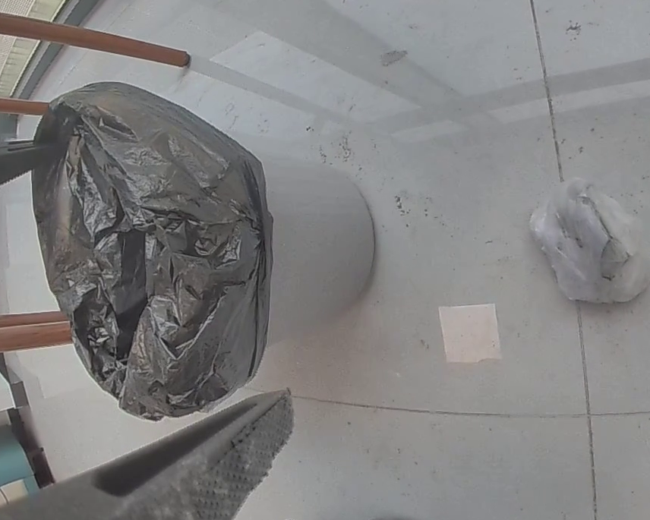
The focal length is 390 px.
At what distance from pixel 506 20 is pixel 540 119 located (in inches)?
4.37

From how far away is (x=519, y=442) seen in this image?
0.36 metres

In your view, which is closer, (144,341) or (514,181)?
(144,341)

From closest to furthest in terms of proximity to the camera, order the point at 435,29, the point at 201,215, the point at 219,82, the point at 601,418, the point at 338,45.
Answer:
the point at 201,215 → the point at 601,418 → the point at 435,29 → the point at 338,45 → the point at 219,82

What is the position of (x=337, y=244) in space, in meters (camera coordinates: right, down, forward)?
(0.011, -0.014, 0.386)

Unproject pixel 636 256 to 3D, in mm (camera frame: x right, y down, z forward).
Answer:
(219, 2, 223)

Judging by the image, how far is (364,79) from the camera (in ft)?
1.41

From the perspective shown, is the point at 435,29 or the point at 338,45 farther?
the point at 338,45

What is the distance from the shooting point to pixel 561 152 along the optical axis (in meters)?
0.30

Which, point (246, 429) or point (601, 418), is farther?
point (601, 418)

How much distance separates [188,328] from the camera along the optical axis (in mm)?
249

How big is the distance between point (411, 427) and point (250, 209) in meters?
0.32

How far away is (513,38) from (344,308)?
341mm

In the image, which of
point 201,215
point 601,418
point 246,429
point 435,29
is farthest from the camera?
point 435,29

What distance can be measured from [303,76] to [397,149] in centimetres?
17.7

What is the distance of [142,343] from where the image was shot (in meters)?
0.26

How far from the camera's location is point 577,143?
0.936ft

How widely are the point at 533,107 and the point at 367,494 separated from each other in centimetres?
52.3

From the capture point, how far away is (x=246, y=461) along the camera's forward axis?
3.55 inches

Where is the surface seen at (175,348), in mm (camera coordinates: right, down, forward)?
(-92, 53, 250)

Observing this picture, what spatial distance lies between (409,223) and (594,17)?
0.913ft

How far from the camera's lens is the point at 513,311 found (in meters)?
0.35

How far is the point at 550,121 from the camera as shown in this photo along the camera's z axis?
299 mm
